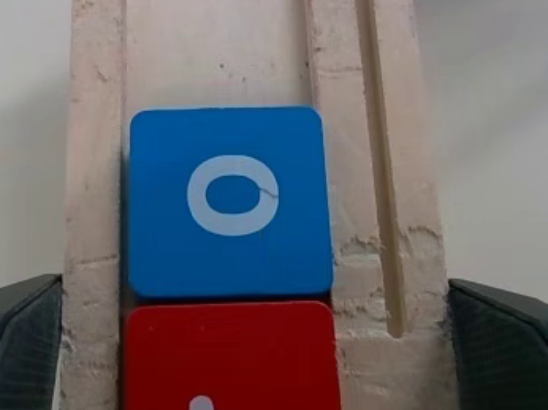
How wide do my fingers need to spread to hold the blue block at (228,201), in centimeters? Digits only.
3.1
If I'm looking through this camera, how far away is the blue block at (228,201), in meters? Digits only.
0.098
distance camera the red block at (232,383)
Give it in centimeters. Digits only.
8.9
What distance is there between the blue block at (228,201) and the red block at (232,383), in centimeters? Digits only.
2.8
